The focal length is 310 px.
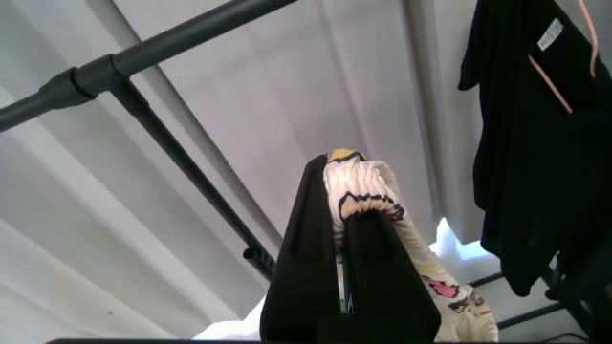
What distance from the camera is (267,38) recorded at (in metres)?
0.640

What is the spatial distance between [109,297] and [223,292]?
1.302 ft

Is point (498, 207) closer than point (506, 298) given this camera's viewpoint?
Yes

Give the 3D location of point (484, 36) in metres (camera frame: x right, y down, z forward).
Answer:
(0.269, -0.205, 0.462)

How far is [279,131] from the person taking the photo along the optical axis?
78.0cm

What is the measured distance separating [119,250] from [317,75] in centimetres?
81.9

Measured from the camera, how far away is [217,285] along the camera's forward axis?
1210mm

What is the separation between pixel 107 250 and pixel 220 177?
17.55 inches

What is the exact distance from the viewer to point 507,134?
532 mm

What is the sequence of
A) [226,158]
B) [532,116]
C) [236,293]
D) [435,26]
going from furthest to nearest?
[236,293], [226,158], [435,26], [532,116]

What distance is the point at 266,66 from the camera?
26.59 inches

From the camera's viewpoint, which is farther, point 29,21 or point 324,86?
point 324,86

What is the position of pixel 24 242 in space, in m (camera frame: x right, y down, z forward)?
(-0.783, 0.194, 0.854)

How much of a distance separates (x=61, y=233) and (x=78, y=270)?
0.595 feet

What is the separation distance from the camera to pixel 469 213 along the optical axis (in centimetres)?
100.0

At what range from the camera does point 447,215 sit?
3.488 feet

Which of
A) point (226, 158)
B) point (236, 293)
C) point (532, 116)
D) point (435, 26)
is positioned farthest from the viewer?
point (236, 293)

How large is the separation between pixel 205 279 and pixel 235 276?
0.376 ft

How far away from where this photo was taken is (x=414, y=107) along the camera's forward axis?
78.1 cm

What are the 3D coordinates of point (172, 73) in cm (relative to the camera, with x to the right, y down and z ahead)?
(-28.5, -21.5, 66.5)

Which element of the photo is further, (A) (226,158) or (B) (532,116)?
(A) (226,158)

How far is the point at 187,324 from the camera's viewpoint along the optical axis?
129.0 cm

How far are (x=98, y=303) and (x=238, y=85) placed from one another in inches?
38.15
